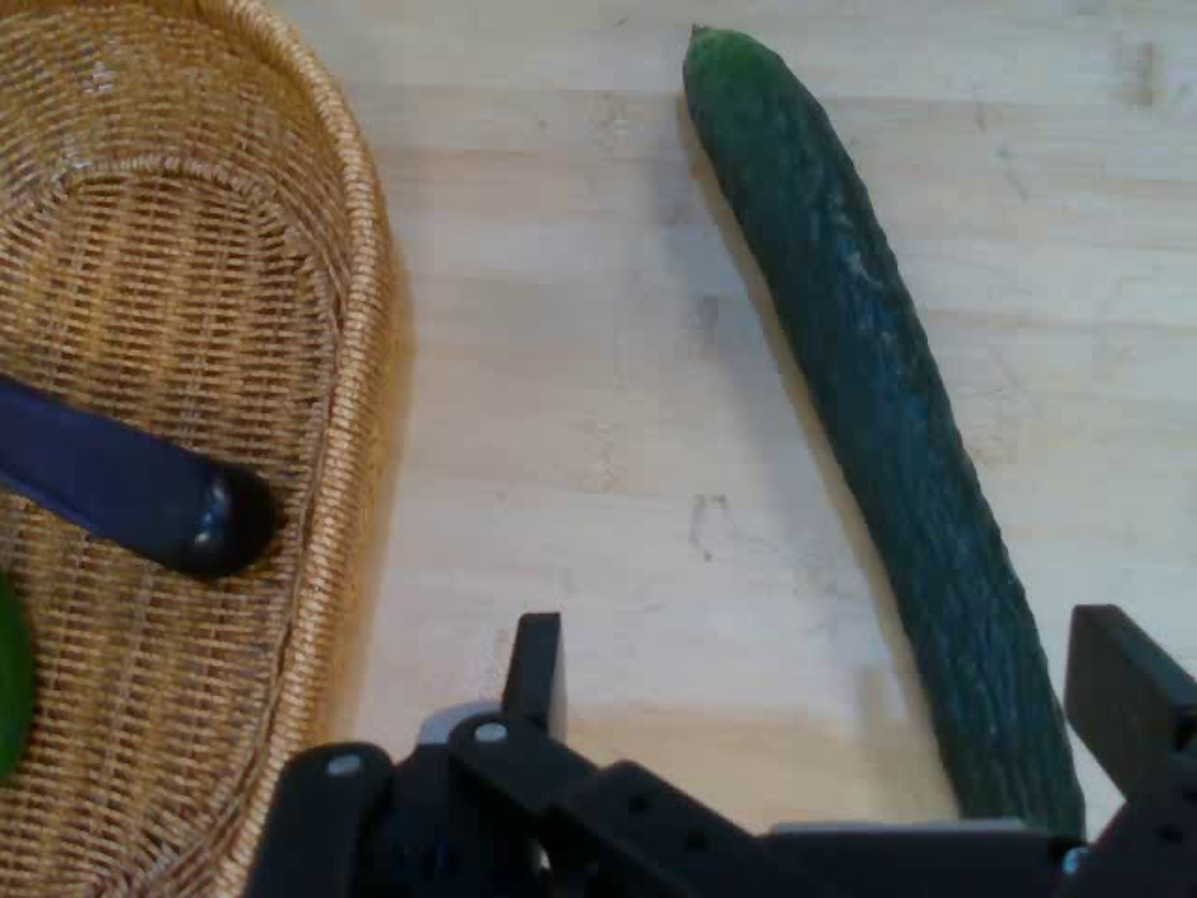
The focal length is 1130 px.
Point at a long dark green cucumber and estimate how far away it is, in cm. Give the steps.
Pixel: (792, 186)
Endpoints: (836, 452), (951, 408)
Size in the image = sqrt((951 - 836)^2 + (452 - 408)^2) = 123 px
Physical size ≈ 3.5 cm
Depth = focal length * physical size / size in the image = 1130 * 3.5 / 123 = 32.2 cm
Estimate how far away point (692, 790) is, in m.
0.352
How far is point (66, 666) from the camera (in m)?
0.391
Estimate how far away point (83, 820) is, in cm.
37.8
